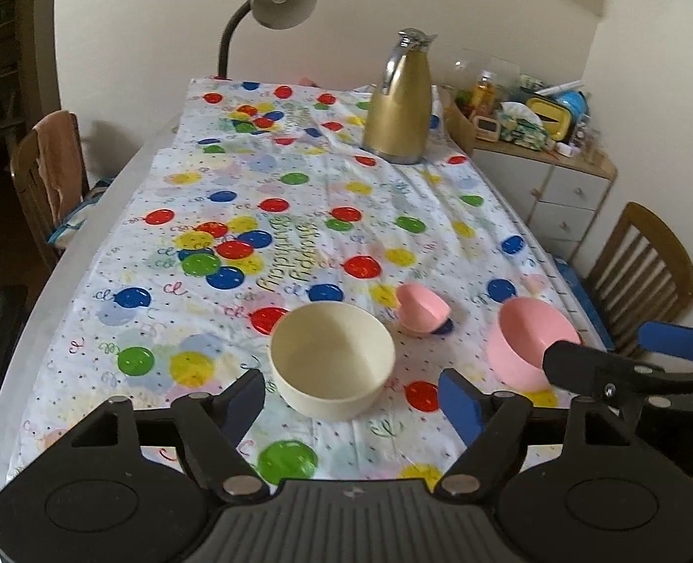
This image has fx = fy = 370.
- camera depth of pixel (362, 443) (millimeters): 316
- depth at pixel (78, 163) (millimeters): 925
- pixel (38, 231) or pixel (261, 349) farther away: pixel (38, 231)
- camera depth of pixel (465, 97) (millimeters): 947
